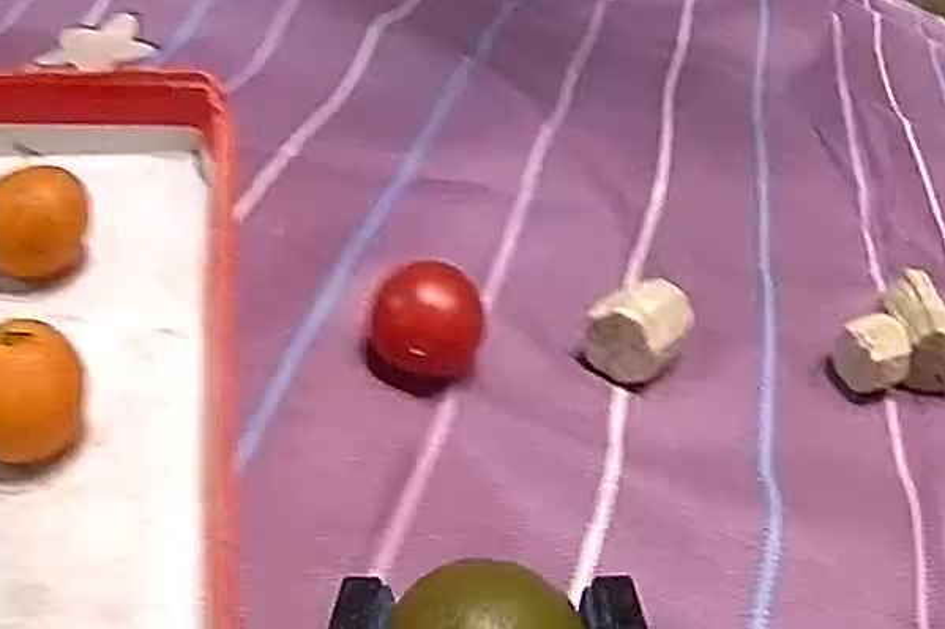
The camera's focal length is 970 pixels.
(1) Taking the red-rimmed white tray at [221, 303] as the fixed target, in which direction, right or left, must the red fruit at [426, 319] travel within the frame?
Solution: left
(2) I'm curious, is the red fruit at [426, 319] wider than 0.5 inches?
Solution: yes
